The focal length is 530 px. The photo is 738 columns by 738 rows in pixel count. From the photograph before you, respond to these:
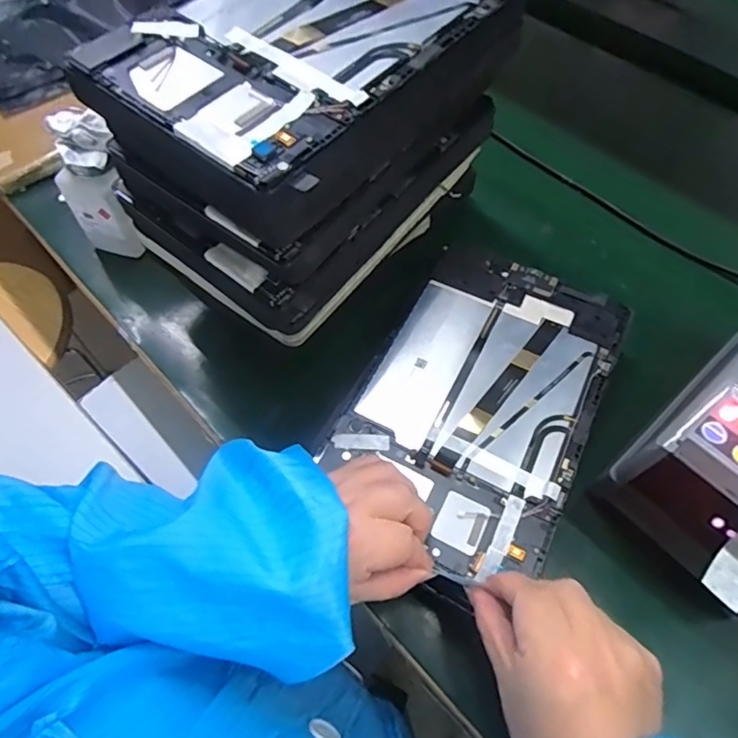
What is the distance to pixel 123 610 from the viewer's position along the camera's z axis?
24.4 cm

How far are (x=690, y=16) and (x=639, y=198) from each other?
0.513m

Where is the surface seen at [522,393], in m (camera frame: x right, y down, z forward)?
(0.105, 0.017, 0.365)

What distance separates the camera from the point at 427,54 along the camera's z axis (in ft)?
0.929

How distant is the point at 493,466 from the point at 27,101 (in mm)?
629

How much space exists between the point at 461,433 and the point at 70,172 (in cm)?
36.8

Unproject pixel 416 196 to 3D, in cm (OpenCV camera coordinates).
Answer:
(3.4, -12.4, 38.1)

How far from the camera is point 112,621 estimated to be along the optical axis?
247 millimetres

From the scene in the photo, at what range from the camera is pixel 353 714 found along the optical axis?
34.1 cm

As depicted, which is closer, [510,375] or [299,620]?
[299,620]

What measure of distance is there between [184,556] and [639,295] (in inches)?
17.29

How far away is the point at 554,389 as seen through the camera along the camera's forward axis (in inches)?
14.45

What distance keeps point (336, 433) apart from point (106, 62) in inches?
9.58

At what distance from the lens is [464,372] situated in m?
0.373

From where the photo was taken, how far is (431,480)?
1.101ft

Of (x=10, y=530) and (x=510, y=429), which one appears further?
(x=510, y=429)

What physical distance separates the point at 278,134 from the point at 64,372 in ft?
2.326

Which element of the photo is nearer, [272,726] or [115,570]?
[115,570]

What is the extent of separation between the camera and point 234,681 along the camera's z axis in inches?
11.53

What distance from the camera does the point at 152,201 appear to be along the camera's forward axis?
340 millimetres

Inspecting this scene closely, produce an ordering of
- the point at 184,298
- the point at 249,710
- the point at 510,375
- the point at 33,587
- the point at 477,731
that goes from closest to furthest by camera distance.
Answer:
the point at 33,587 → the point at 249,710 → the point at 477,731 → the point at 510,375 → the point at 184,298

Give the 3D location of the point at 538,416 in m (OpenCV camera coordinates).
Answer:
(0.113, 0.032, 0.356)

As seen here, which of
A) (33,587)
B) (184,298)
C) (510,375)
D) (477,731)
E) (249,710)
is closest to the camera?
(33,587)
